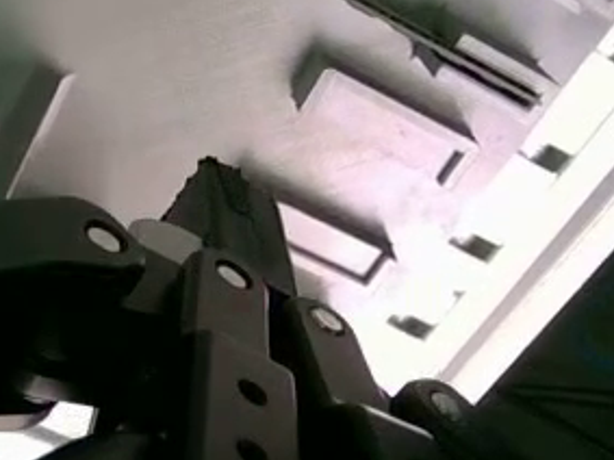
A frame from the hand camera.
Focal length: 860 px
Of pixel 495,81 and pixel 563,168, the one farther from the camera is pixel 563,168.
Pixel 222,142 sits 11.2in from the camera.
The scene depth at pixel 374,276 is 11.9in.
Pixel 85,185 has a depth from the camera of 11.3in.
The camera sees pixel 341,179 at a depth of 11.7in.
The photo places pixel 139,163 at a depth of 11.2in.
